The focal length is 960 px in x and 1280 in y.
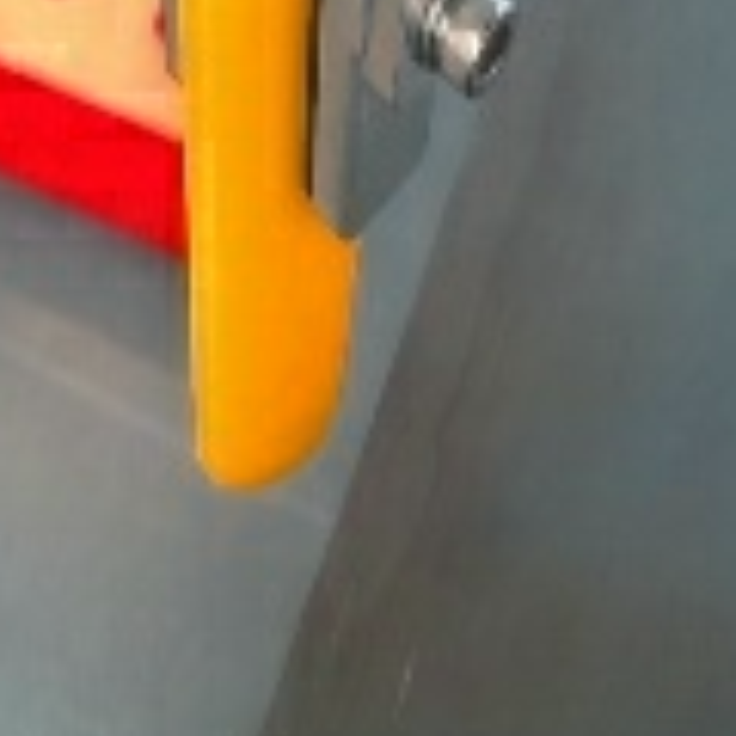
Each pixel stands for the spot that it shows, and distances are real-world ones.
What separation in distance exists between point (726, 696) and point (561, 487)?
65mm

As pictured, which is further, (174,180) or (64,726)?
(174,180)

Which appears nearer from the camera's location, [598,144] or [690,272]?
[690,272]

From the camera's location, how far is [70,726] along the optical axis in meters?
0.28

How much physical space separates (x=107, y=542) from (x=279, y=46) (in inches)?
7.92

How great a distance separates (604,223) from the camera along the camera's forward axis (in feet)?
0.96

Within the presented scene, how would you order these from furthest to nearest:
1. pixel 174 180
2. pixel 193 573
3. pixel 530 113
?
pixel 530 113
pixel 174 180
pixel 193 573

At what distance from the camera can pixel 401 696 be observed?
244mm

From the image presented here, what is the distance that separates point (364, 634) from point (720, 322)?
109 millimetres

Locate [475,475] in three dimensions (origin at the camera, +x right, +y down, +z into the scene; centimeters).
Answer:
(2.9, 2.2, 27.1)

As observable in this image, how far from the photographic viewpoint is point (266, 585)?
302 millimetres

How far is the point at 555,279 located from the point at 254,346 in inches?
5.95

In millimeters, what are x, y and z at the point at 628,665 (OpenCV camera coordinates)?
(52, 45, 206)

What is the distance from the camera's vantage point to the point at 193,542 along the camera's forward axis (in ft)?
1.00

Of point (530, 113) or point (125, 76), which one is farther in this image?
point (530, 113)

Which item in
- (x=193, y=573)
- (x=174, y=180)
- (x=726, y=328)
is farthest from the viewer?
(x=174, y=180)

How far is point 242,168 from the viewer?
0.461ft

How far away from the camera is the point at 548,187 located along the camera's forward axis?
32.6cm

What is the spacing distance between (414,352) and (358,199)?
0.620 ft

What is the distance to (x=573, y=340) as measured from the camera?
27.4 centimetres

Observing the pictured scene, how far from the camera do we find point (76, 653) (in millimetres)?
284

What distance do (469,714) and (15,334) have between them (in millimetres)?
191

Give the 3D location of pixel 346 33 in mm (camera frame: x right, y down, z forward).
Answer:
(-3, -32, 121)
